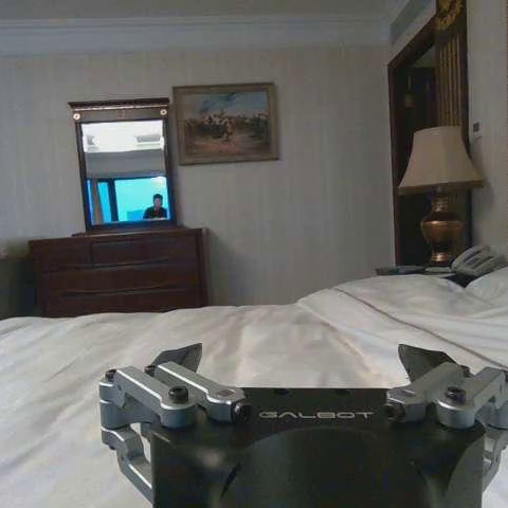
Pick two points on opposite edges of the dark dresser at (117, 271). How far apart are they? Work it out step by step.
True size ≈ 113.1 cm
Endpoints: (36, 276), (205, 267)
Apparent size = √((205 − 36)² + (276 − 267)²) = 169 px
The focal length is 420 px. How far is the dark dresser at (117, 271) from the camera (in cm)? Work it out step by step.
Distance from the camera = focal length × true size / apparent size = 420 × 113.1 / 169 = 281.1 cm
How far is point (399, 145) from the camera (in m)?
3.289
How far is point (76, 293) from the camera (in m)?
2.798
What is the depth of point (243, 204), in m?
3.346
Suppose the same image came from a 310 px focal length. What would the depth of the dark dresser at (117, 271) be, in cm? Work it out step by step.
Distance from the camera = focal length × true size / apparent size = 310 × 113.1 / 169 = 207.5 cm
